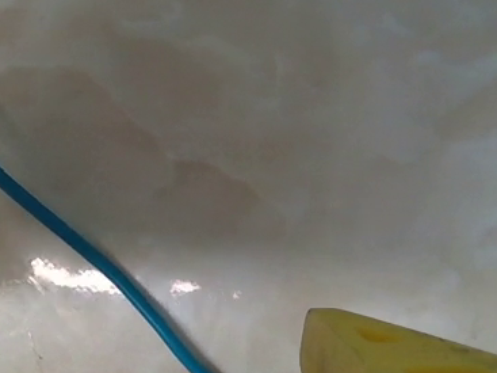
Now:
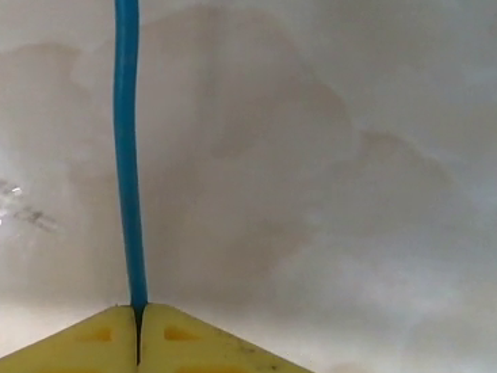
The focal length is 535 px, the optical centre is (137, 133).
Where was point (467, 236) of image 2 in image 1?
[281, 243]
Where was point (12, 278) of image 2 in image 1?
out of view
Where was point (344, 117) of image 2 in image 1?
[156, 150]
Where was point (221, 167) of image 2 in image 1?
[58, 201]
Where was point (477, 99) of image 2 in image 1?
[266, 126]
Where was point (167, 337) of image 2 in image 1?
on the gripper
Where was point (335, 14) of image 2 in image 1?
[133, 66]
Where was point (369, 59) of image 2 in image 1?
[168, 100]
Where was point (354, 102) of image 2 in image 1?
[162, 137]
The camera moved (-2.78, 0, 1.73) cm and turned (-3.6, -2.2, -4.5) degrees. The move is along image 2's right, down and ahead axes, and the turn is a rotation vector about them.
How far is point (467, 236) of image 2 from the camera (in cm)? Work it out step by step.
In image 1: (281, 243)
Lens distortion: too large to triangulate
Estimated depth ≈ 9.9 cm
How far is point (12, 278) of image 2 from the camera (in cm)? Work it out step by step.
In image 1: out of view, so can't triangulate
Estimated depth ≈ 10.2 cm
